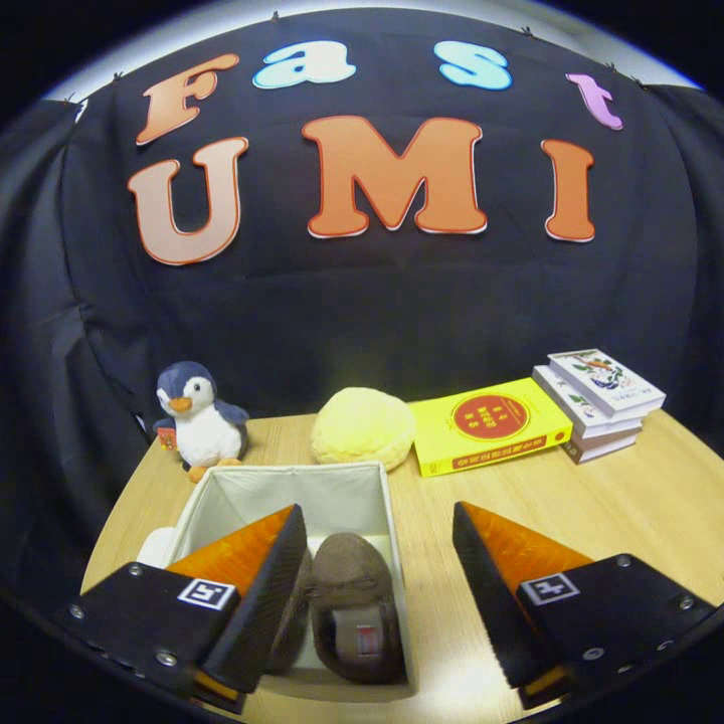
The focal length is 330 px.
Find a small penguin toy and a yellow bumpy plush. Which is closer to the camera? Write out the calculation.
Small penguin toy: at (206, 420), depth ≈ 48.5 cm
Yellow bumpy plush: at (363, 430), depth ≈ 44.0 cm
Depths: 44.0 < 48.5
Closer to the camera: yellow bumpy plush
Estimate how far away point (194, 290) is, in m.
0.63
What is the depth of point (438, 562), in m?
0.34
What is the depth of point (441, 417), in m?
0.55
